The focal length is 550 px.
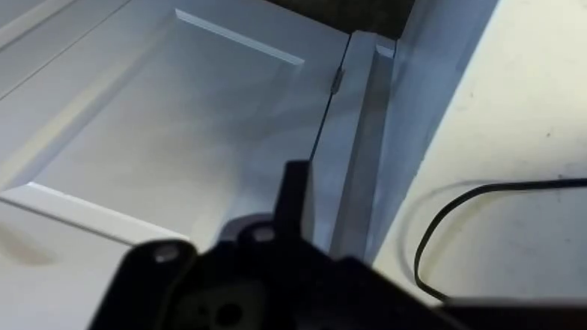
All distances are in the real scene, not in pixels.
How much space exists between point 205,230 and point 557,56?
525 millimetres

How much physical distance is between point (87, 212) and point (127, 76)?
0.331 meters

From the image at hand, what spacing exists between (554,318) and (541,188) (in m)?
0.410

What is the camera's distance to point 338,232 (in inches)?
31.45

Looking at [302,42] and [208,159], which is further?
[302,42]

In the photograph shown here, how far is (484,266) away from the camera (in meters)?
0.533

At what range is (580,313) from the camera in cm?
9.0

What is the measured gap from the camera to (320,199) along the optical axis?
0.856 metres

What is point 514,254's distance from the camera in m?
0.515

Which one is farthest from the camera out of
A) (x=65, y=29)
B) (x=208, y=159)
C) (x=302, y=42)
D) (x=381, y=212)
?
(x=302, y=42)

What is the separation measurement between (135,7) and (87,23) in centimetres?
12.6

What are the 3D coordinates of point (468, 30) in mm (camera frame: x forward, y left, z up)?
(445, -148, 114)

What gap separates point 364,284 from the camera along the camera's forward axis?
0.093 meters

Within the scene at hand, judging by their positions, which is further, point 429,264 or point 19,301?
point 19,301

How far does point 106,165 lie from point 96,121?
0.101m

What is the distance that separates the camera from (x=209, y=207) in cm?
80.8

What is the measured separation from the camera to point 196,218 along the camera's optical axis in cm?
78.9

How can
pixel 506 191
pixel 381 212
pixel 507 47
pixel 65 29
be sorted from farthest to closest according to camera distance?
1. pixel 65 29
2. pixel 381 212
3. pixel 506 191
4. pixel 507 47

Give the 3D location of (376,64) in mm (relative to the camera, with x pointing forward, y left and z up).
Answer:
(1258, -193, 235)

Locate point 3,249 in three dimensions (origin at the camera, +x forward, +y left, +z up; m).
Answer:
(0.688, 0.330, -0.096)

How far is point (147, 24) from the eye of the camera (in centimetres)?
115.7

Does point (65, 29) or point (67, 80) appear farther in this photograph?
point (65, 29)

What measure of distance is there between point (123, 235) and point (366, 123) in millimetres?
508
